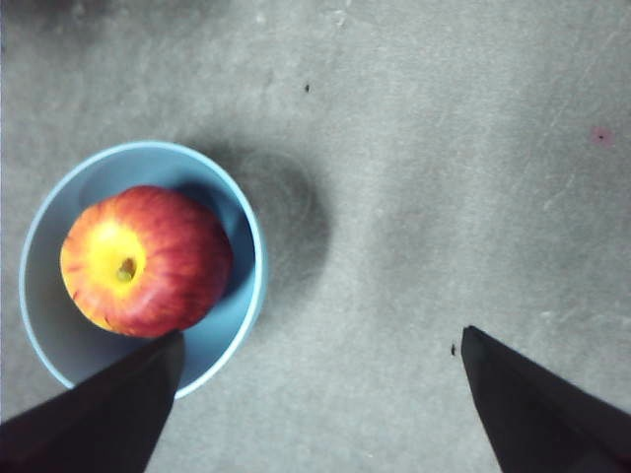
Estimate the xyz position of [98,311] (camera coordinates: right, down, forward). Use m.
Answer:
(-0.098, 0.033, 0.194)

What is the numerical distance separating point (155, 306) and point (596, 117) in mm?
235

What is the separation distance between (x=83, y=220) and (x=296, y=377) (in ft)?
0.428

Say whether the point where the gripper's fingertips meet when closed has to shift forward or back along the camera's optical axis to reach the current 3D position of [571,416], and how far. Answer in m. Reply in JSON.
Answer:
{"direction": "back", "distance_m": 0.046}

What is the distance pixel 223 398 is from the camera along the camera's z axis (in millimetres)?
244

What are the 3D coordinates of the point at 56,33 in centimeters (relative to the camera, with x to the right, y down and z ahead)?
(-17.7, -13.4, 29.6)

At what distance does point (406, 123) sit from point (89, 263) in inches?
6.85

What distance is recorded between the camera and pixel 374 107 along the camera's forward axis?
25.1 cm

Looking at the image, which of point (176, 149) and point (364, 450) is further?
point (364, 450)

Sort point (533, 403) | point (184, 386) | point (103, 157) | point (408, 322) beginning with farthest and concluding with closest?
1. point (408, 322)
2. point (103, 157)
3. point (184, 386)
4. point (533, 403)

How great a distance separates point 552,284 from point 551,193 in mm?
46

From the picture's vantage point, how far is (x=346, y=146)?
25.1cm

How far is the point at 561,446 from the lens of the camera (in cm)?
8.0

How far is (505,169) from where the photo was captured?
0.769 feet

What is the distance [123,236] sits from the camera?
0.637ft

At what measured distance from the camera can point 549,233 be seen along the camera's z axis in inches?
8.92

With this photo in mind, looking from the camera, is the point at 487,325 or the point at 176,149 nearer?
the point at 176,149

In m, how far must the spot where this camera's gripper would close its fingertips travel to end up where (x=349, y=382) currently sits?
0.121

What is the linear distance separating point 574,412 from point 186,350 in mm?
200

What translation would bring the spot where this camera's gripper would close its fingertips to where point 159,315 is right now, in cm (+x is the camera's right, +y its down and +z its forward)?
(-7.2, 0.5, 6.9)

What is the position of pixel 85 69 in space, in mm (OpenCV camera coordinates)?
(-153, -107, 288)

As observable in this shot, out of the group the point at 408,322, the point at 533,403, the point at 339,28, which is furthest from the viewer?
the point at 339,28

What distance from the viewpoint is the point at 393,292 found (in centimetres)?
23.6

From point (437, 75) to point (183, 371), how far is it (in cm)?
20.5

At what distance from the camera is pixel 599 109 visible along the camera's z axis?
0.230 metres

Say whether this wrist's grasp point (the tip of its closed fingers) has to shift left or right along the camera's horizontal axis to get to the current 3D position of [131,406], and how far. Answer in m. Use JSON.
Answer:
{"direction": "left", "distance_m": 0.042}
